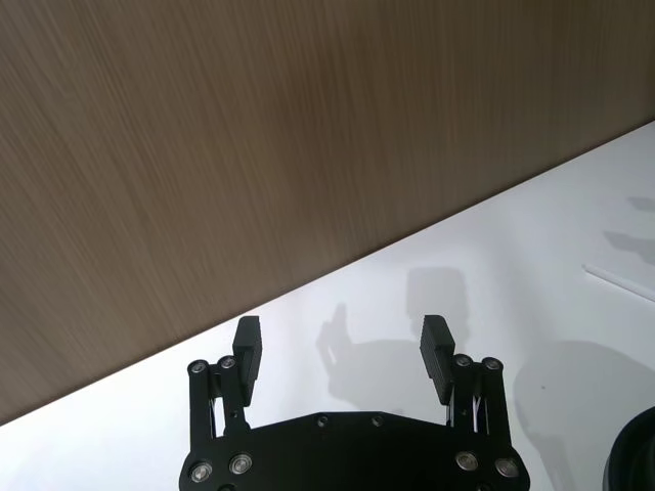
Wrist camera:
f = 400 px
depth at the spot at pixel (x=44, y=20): 25.3 centimeters
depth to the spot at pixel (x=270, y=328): 36.6 centimeters
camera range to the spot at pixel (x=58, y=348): 33.3 centimeters
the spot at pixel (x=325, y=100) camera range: 35.5 centimeters
